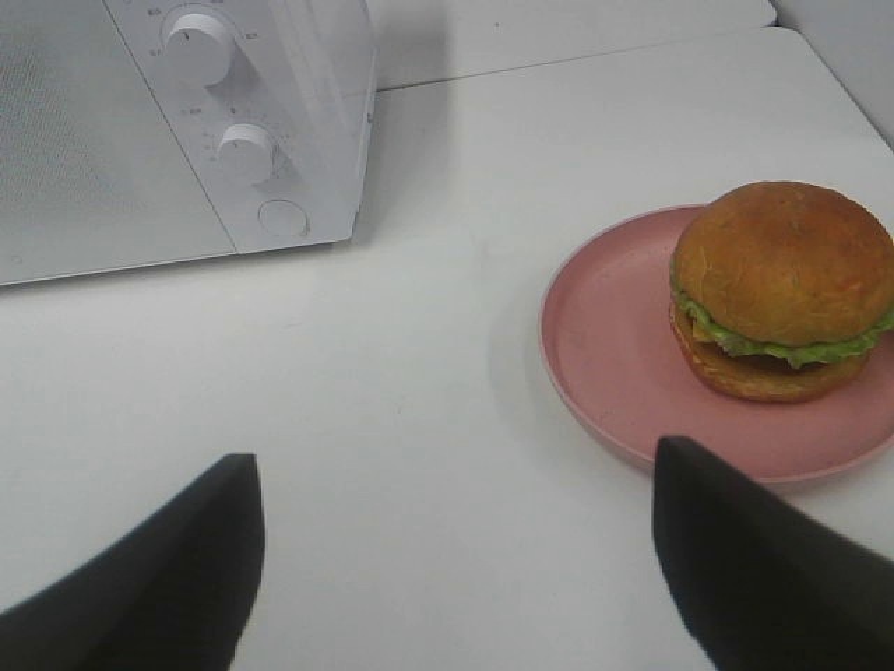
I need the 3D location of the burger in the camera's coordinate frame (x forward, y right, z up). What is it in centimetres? [33.7, 16.1, 2.1]
